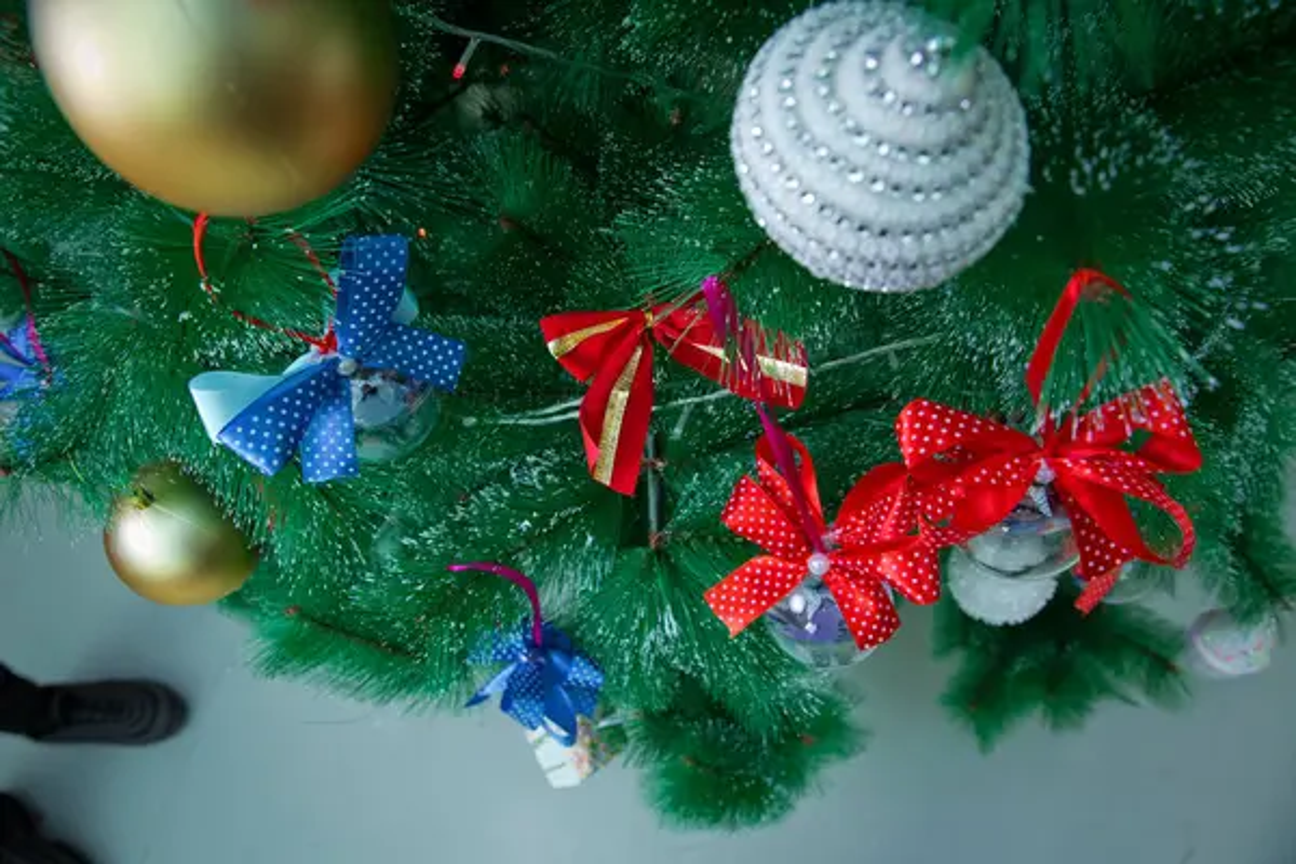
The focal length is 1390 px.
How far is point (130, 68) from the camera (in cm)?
39.2
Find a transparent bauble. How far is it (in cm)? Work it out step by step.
Position in the image: (1014, 562)
Edge pixels: (966, 612), (1061, 513)
Size in pixels = √((1061 - 966)² + (612 - 513)²) = 137 px
Real size ≈ 6.5 cm
Depth = focal length · real size / size in pixels = 1390 · 6.5 / 137 = 65.9 cm
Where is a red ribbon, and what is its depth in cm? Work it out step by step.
Position in the image: (1065, 452)
Edge pixels: (901, 443), (1195, 469)
Size in pixels = √((1195 - 901)² + (469 - 443)²) = 295 px
Real size ≈ 11.1 cm
Depth = focal length · real size / size in pixels = 1390 · 11.1 / 295 = 52.3 cm
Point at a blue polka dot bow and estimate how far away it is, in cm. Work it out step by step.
Position in the image: (329, 372)
Edge pixels: (238, 454), (411, 299)
Size in pixels = √((411 - 238)² + (454 - 299)²) = 232 px
Real size ≈ 9.1 cm
Depth = focal length · real size / size in pixels = 1390 · 9.1 / 232 = 54.5 cm
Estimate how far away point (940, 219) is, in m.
0.391
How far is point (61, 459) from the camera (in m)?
0.601
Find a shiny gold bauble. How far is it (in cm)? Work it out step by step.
Position in the image: (176, 541)
Edge pixels: (124, 495), (236, 590)
Size in pixels = √((236 - 124)² + (590 - 495)²) = 147 px
Real size ≈ 6.9 cm
Depth = focal length · real size / size in pixels = 1390 · 6.9 / 147 = 65.2 cm
